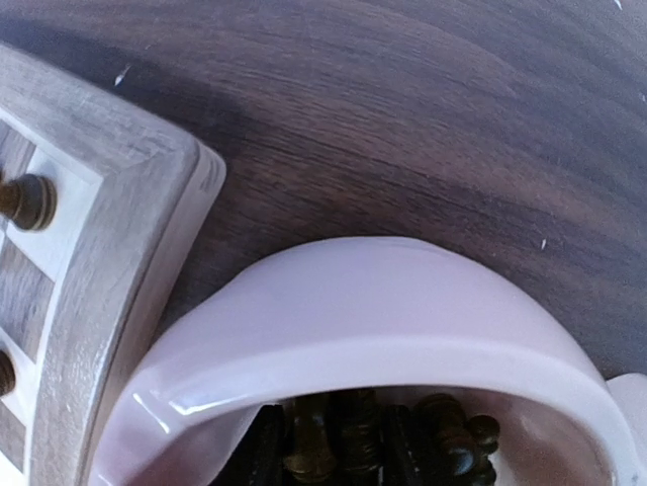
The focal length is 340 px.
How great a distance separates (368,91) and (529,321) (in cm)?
7.9

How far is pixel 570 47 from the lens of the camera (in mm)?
97

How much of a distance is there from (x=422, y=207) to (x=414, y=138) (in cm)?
2.1

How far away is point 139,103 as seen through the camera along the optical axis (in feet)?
0.331

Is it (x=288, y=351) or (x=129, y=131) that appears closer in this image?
(x=288, y=351)

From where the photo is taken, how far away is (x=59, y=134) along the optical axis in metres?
0.076

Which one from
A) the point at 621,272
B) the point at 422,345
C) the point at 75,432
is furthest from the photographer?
the point at 621,272

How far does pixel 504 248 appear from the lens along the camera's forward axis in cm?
9.7

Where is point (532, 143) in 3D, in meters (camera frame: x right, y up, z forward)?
(0.068, 0.032, 0.097)

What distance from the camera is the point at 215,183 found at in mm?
94

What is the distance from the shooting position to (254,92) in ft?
0.327

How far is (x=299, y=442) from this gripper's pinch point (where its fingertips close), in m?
0.023

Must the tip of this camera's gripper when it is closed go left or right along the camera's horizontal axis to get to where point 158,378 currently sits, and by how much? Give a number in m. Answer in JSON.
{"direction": "left", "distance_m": 0.032}

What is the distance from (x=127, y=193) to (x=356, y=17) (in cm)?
9.1

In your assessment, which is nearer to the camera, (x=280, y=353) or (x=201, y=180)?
(x=280, y=353)

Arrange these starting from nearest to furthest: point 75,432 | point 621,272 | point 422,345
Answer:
point 422,345 < point 75,432 < point 621,272

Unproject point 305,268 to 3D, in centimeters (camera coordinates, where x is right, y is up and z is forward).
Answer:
(-0.5, -0.6, 7.4)

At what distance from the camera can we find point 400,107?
0.098m

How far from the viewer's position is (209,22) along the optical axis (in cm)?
10.1

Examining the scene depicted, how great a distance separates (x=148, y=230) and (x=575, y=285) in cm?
13.1

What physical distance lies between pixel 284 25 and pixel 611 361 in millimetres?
171

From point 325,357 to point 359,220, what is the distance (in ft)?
0.187

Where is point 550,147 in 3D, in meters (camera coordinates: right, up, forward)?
(0.075, 0.032, 0.097)

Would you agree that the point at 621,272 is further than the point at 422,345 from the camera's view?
Yes

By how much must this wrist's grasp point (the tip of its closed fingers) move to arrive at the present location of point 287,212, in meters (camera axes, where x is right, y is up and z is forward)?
(-0.013, 0.063, 0.006)

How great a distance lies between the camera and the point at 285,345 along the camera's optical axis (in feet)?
0.156
